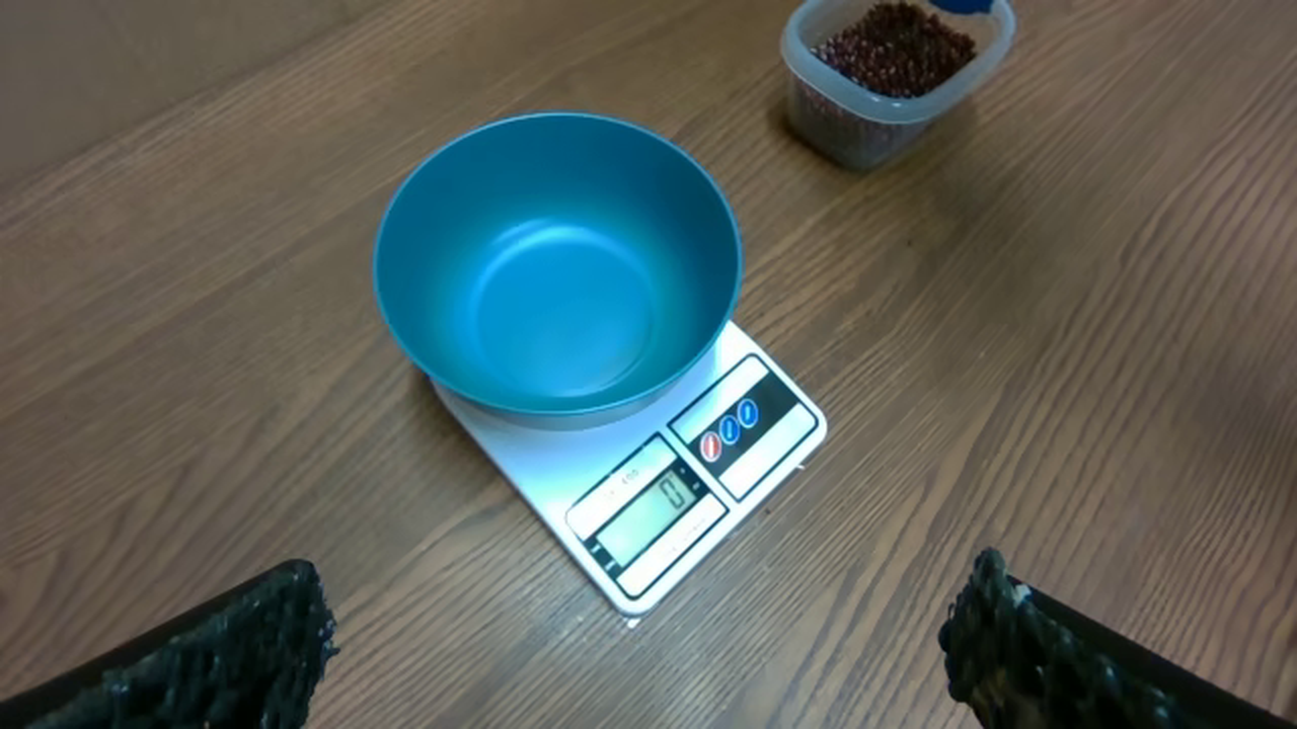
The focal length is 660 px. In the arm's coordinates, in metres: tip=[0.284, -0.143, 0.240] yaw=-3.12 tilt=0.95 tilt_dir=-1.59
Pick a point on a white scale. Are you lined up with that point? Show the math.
White scale: pixel (641, 487)
Where the gripper would land if lowered vertically: (621, 679)
Offset right in the image ≈ 0.008 m
Offset up in the image ≈ 0.089 m
Image right, in the arm's axes = (cos(yaw), sin(yaw)) = (cos(-3.12), sin(-3.12)) = (-1.000, -0.022)
Image up, in the arm's axes = (-sin(yaw), cos(yaw)) = (0.022, -1.000)
Move = offset right × image right + offset up × image up = 0.008 × (-1.000, -0.022) + 0.089 × (0.022, -1.000) = (-0.006, -0.089) m
New position = tip + move = (0.284, -0.143) + (-0.006, -0.089) = (0.278, -0.232) m
Length of the move = √((-0.006)² + (-0.089)²) = 0.089 m
Lined up (within 0.02 m)? 0.089 ≥ 0.02, so no
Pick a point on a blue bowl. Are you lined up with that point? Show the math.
Blue bowl: pixel (560, 250)
Where the gripper would land if lowered vertically: (621, 679)
Offset right in the image ≈ -0.040 m
Offset up in the image ≈ 0.218 m
Image right, in the arm's axes = (cos(yaw), sin(yaw)) = (cos(-3.12), sin(-3.12)) = (-1.000, -0.022)
Image up, in the arm's axes = (-sin(yaw), cos(yaw)) = (0.022, -1.000)
Move = offset right × image right + offset up × image up = -0.040 × (-1.000, -0.022) + 0.218 × (0.022, -1.000) = (0.045, -0.217) m
New position = tip + move = (0.284, -0.143) + (0.045, -0.217) = (0.329, -0.360) m
Length of the move = √(0.045² + (-0.217)²) = 0.222 m
Lined up (within 0.02 m)? 0.222 ≥ 0.02, so no
